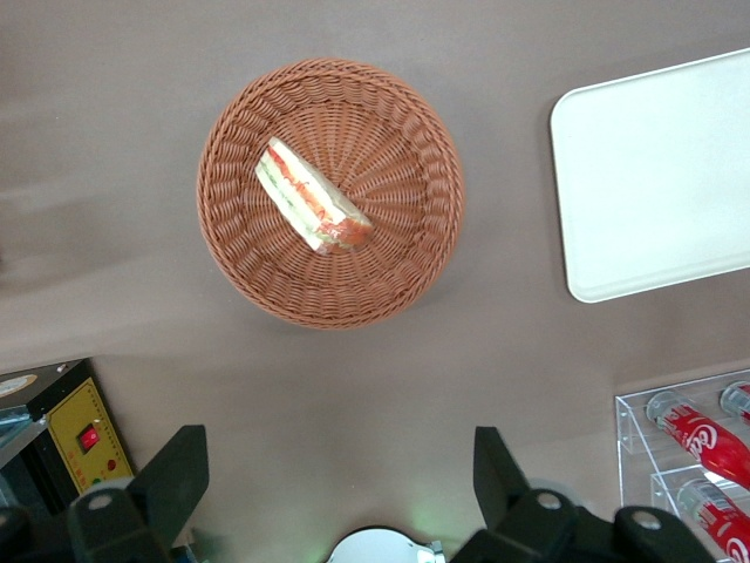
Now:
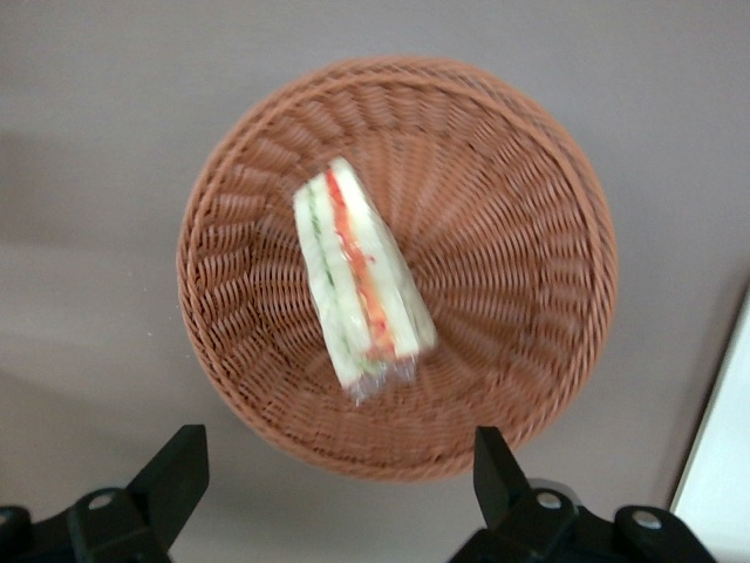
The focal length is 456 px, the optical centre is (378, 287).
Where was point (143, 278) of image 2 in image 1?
[184, 260]
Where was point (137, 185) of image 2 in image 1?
[160, 203]
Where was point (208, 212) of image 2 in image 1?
[209, 197]
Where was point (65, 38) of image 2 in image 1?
[86, 131]
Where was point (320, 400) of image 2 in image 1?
[320, 292]
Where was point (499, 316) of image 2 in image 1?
[405, 197]
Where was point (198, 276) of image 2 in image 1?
[218, 238]
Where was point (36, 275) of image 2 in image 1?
[119, 284]
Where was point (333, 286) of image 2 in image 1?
[292, 205]
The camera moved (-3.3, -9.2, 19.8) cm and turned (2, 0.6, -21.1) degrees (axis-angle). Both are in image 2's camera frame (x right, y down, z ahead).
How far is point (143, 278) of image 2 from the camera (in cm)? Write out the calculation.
Match in image 1: (184, 260)
Lens distortion: small
Corrected for the turn = (184, 260) rotated by (-2, -0.6, 21.1) degrees = (199, 207)
Disparity in y = 207 - 278 = -71 px
Pixels from centre = 207 - 287 = -80 px
Depth = (focal length * move down - pixels from centre * move ahead) / disparity = (456 * (-9.2) - (-80) * 19.8) / (-71) = (-4195.2 - (-1584)) / (-71) = -2611.2 / (-71) = 36.8 cm
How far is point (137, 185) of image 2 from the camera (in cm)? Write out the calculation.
Match in image 1: (160, 203)
Lens distortion: small
Corrected for the turn = (160, 203) rotated by (-2, -0.6, 21.1) degrees = (198, 145)
Disparity in x = 198 - 137 = 61 px
Pixels from centre = 198 - 378 = -180 px
Depth = (focal length * move right - pixels from centre * move ahead) / disparity = (456 * (-3.3) - (-180) * 19.8) / 61 = (-1504.8 - (-3564)) / 61 = 2059.2 / 61 = 33.8 cm
